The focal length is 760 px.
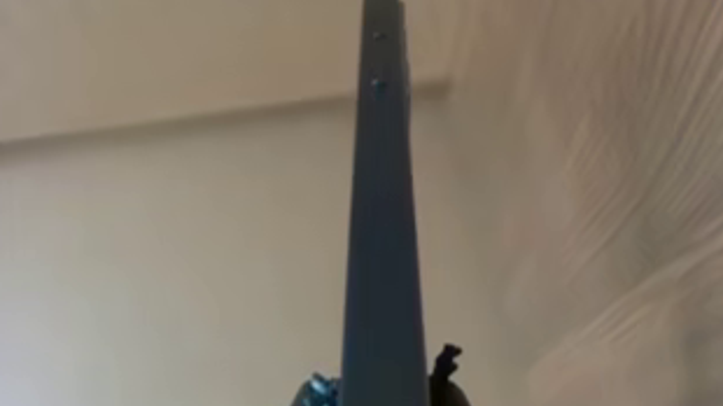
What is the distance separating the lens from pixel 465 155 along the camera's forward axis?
97.7cm

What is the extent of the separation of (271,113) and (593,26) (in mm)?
657

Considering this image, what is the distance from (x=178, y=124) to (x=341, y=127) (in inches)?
8.89

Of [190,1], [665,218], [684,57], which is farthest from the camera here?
[190,1]

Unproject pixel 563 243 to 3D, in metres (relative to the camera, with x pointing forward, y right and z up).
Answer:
(0.624, 0.168, -0.033)

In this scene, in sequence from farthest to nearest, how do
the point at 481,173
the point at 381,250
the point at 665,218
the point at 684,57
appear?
the point at 481,173 > the point at 665,218 > the point at 684,57 > the point at 381,250

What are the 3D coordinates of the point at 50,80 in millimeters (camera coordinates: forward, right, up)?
(843, -340, 136)

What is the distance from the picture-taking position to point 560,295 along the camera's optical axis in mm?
663

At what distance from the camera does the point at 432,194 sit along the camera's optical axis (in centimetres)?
102.0

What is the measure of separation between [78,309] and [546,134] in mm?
653

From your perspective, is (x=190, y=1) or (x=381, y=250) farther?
(x=190, y=1)

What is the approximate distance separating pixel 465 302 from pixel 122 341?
426 millimetres

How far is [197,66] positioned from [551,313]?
1.540 ft

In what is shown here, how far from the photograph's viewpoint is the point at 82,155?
104.9cm

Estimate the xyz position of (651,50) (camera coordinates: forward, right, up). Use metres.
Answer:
(0.396, 0.157, 0.083)

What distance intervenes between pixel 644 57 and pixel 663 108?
0.032 meters

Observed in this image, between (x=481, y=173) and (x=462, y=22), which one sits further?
(x=481, y=173)

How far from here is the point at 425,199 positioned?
1018 mm

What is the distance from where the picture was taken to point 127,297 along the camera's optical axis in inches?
38.69

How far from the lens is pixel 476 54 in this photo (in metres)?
0.793

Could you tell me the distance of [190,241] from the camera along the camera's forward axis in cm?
100.2

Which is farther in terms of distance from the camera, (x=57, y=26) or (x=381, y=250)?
(x=57, y=26)

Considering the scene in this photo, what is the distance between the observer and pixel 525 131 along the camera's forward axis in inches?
26.30
